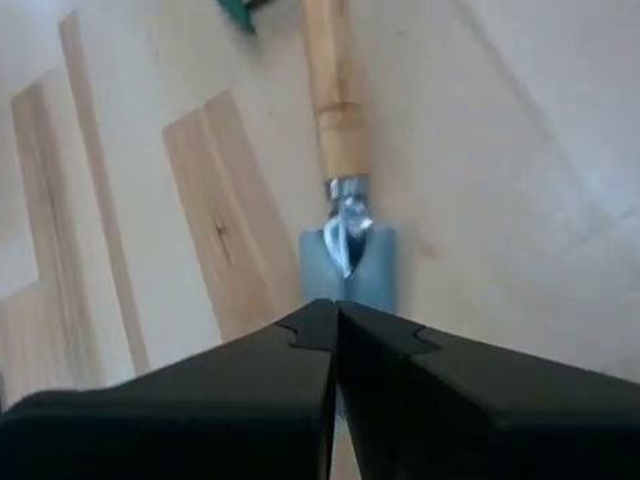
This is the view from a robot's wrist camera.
If I'm looking through this camera, how far away is the point at (136, 151)? About 19.7 cm.
Measure how much further back the point at (172, 157) is relative to the point at (421, 145). About 3.7 cm.
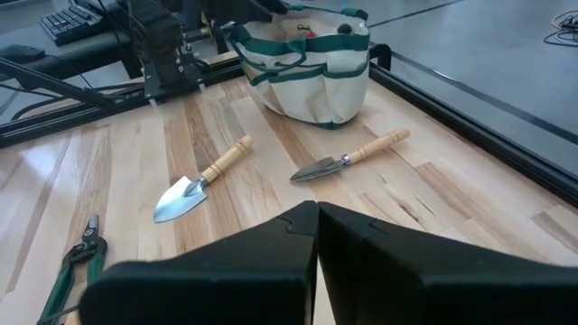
If I'm looking through this camera, how far away is the point at (297, 243)? About 6.0 cm.
Measure how much further back the point at (471, 66) is relative to the point at (77, 22). About 147.0 cm.
